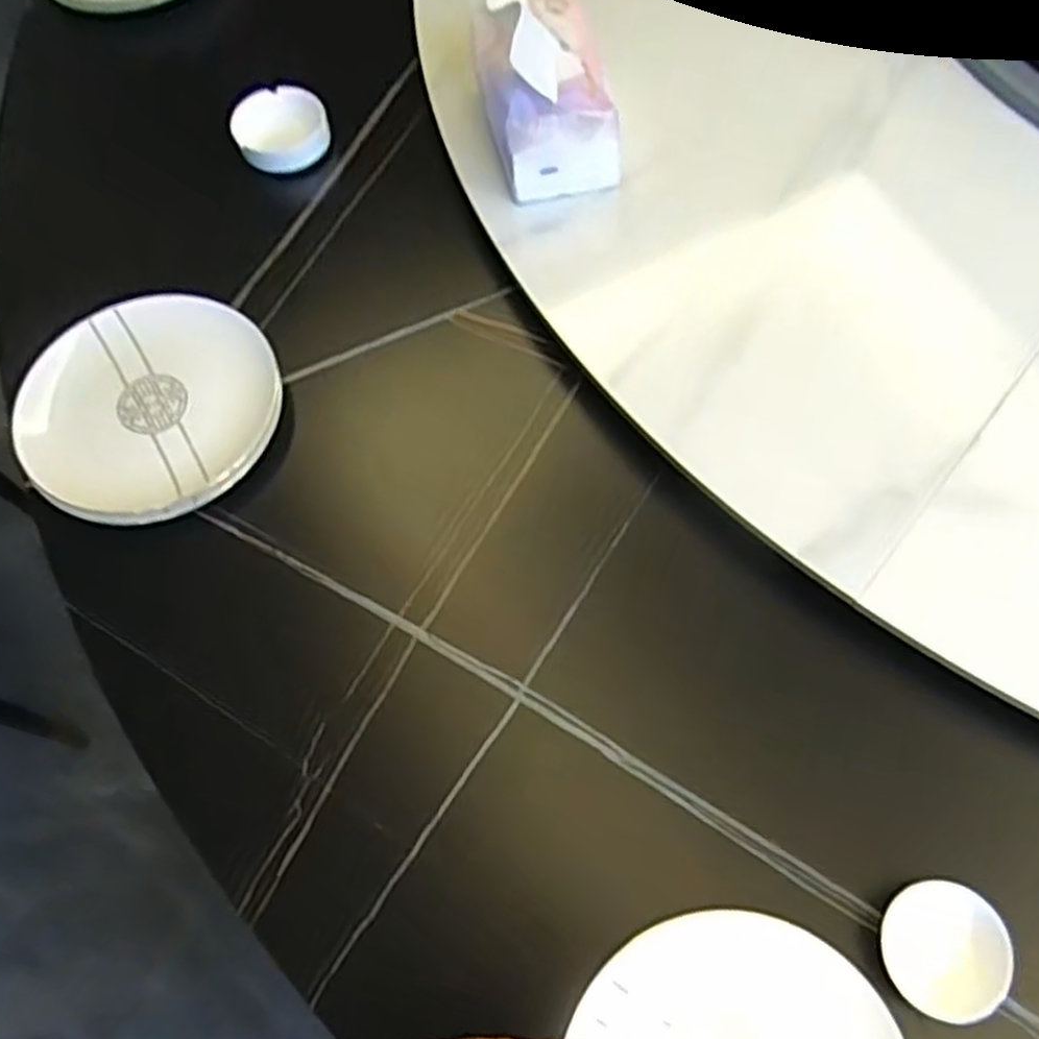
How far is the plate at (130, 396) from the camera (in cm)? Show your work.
Opposite edges: (10, 411), (282, 409)
True span ≈ 21.5 cm
Apparent span = √((282 − 10)² + (411 − 409)²) = 272 px
Focal length ≈ 790 px
Depth = focal length × true span / apparent span = 790 × 21.5 / 272 = 62.4 cm
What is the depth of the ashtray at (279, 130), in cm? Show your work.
Opposite edges: (229, 130), (331, 130)
True span ≈ 9.6 cm
Apparent span = 331 − 229 = 102 px
Depth = focal length × true span / apparent span = 790 × 9.6 / 102 = 74.4 cm
